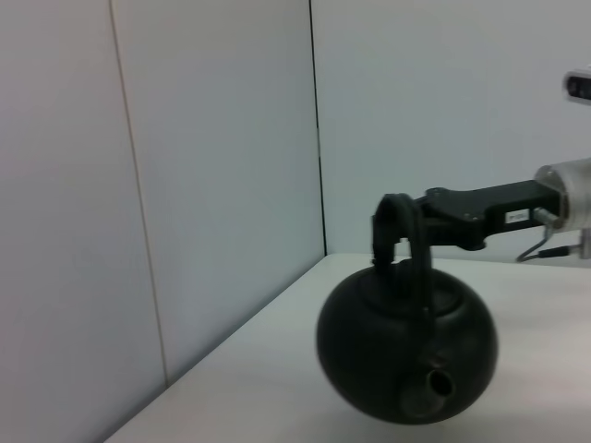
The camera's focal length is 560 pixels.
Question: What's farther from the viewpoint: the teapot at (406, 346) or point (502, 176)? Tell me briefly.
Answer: Point (502, 176) is farther.

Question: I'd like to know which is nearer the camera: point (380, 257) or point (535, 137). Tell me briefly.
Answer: Point (380, 257) sits closer.

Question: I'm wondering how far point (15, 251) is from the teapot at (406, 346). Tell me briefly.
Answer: 277 millimeters or so.

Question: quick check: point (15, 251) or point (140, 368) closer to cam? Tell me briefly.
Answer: Point (15, 251), by the look of it.

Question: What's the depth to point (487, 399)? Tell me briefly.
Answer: Its depth is about 487 millimeters.

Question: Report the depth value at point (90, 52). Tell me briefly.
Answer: Depth: 446 millimeters.

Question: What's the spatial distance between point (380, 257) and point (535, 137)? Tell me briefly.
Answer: It comes to 425 millimeters.

